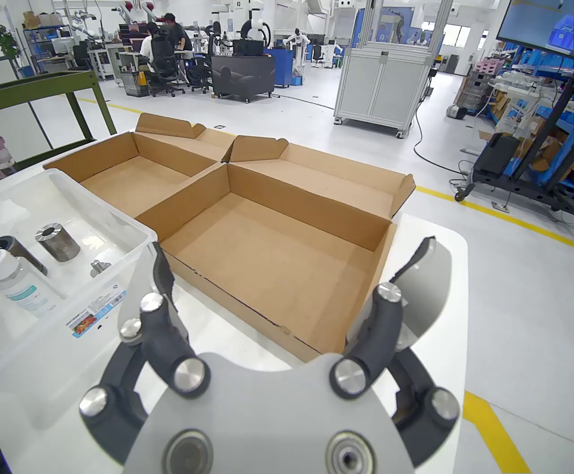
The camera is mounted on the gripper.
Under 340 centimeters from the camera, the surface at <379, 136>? yes
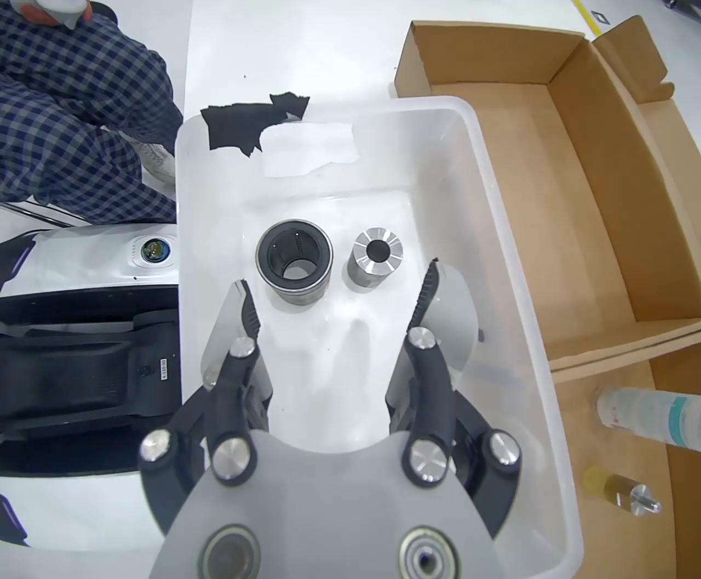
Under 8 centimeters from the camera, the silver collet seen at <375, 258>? no
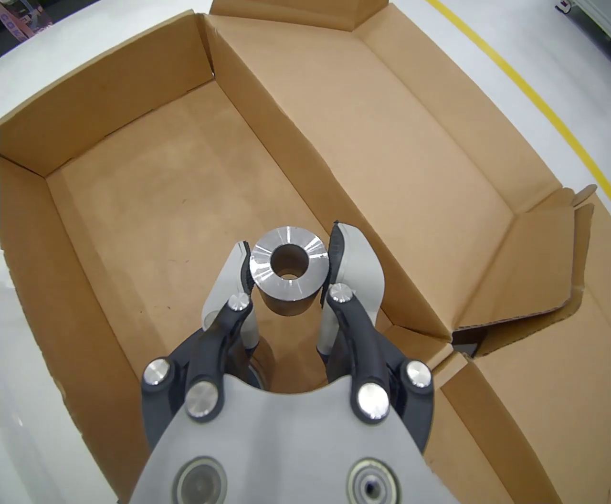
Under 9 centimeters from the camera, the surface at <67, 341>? no
